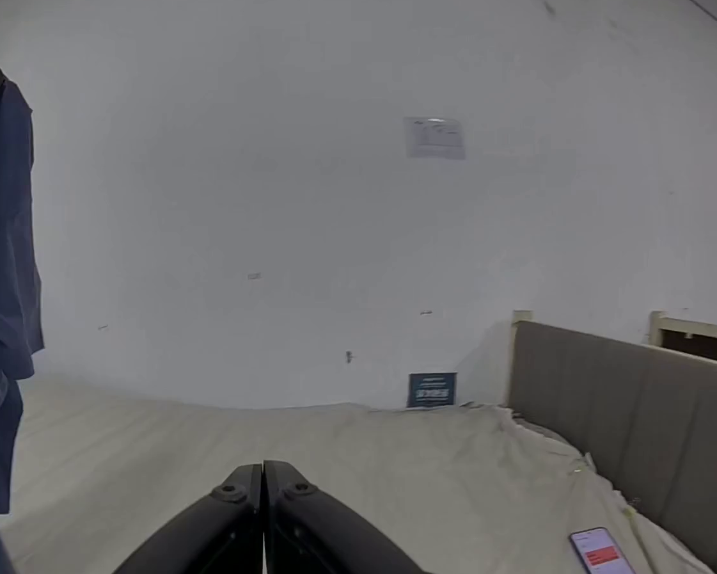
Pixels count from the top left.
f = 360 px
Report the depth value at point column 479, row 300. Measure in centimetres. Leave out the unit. 131
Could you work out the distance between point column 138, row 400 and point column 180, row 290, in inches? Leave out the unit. 17
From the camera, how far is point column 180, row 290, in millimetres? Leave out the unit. 1214
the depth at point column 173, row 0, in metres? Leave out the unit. 1.19
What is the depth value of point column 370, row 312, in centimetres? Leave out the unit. 128
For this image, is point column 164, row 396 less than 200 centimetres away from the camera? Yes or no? yes
